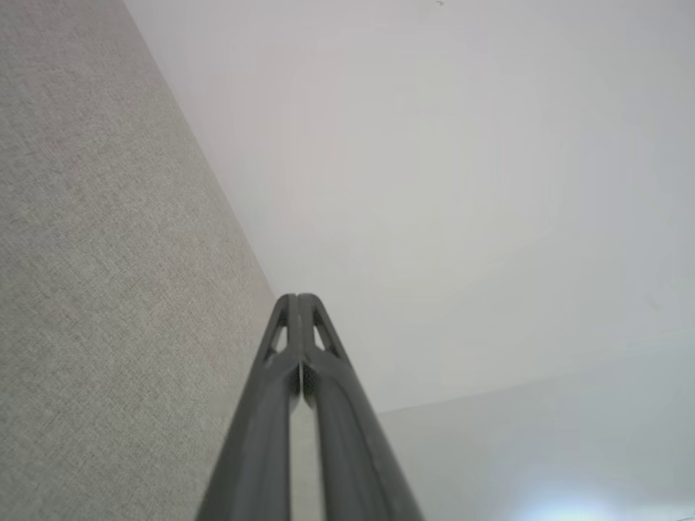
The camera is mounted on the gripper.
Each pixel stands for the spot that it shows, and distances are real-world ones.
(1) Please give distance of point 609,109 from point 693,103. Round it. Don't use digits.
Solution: eleven centimetres
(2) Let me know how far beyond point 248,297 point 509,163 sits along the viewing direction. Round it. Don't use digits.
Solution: nineteen centimetres
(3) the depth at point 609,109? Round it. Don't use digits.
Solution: fifty-two centimetres
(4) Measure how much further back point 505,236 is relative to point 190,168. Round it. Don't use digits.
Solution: thirty centimetres
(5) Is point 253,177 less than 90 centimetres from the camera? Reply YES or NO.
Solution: YES
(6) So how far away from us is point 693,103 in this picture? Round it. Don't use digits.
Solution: fifty-one centimetres
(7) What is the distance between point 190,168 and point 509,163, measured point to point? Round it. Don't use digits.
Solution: forty-six centimetres
